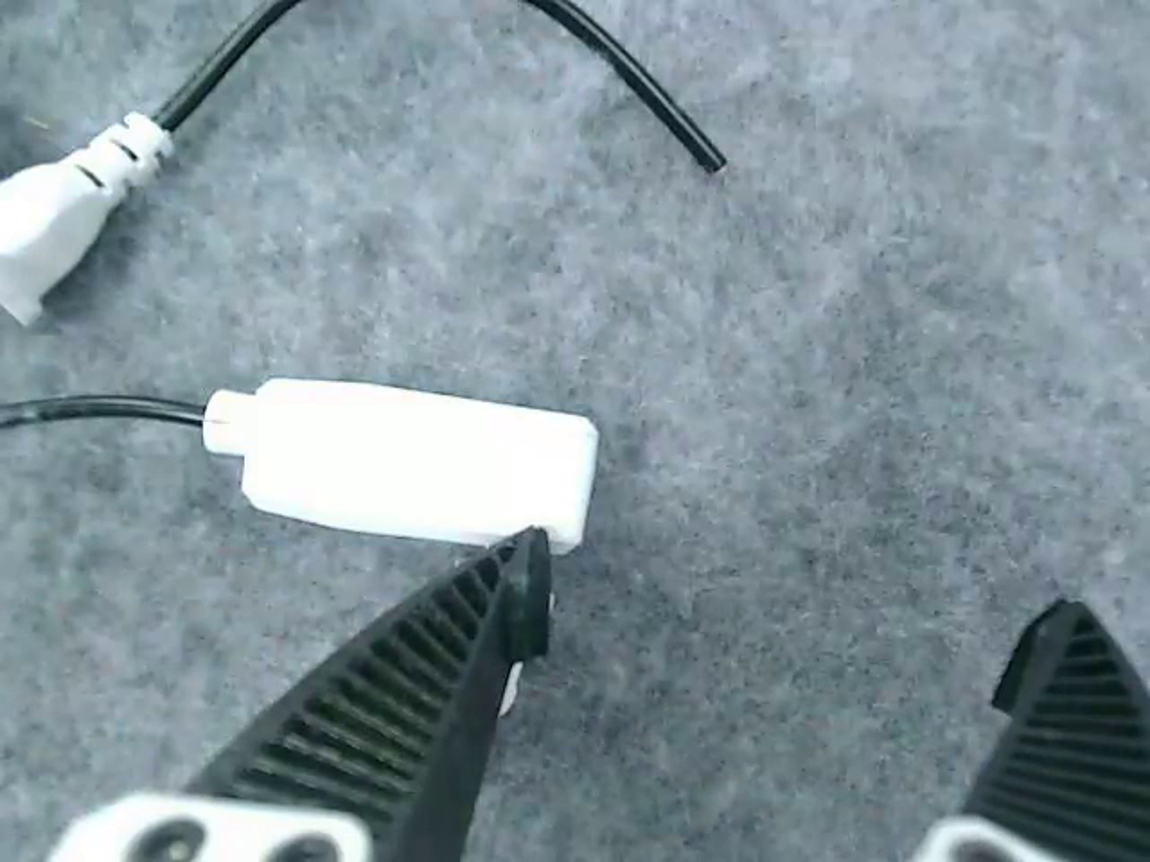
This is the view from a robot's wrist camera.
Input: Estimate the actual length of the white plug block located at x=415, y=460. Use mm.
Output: 63
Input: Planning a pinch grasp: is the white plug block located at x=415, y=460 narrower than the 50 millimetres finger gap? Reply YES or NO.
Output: YES.
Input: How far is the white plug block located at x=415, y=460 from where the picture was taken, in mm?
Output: 131
